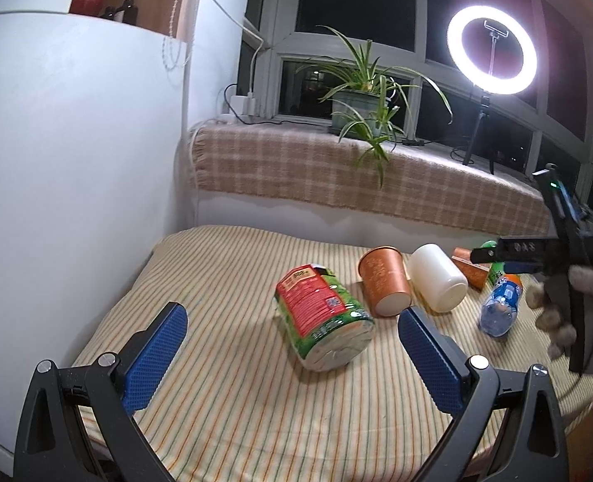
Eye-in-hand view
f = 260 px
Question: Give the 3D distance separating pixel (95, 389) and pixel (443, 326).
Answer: approximately 15.5 inches

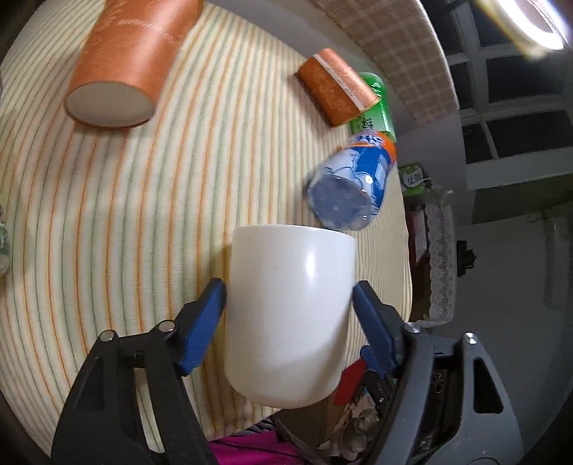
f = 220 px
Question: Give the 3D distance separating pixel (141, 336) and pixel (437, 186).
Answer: approximately 46.6 inches

